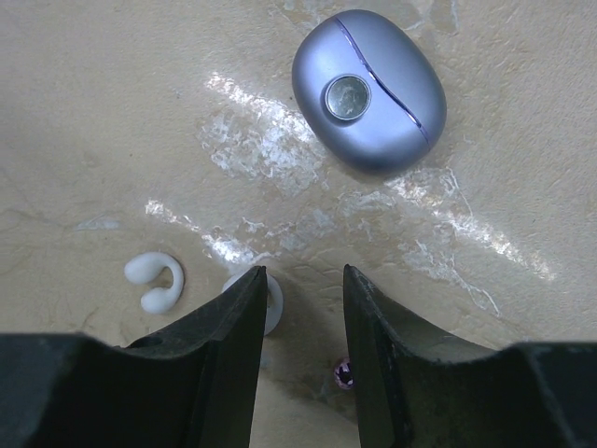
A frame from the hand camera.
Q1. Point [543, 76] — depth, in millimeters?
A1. 143

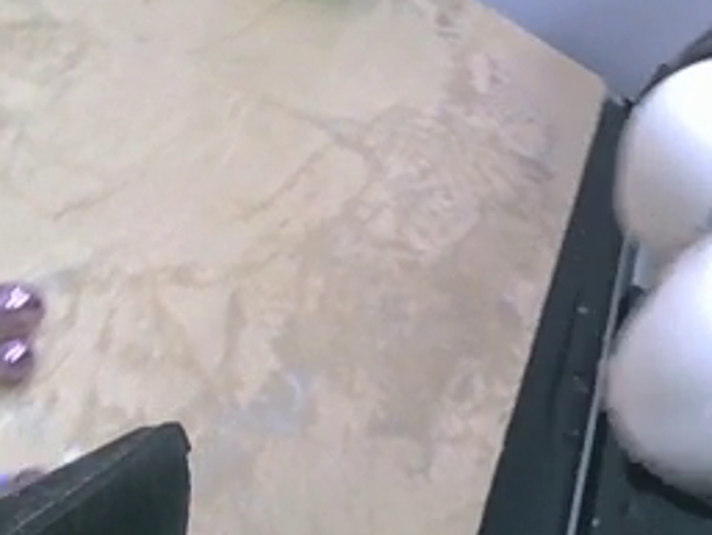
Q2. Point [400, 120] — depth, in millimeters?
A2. 536

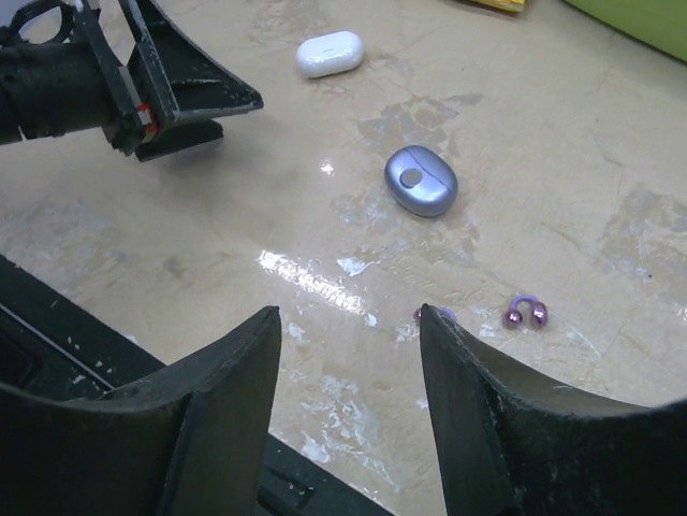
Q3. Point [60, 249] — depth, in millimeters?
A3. 398

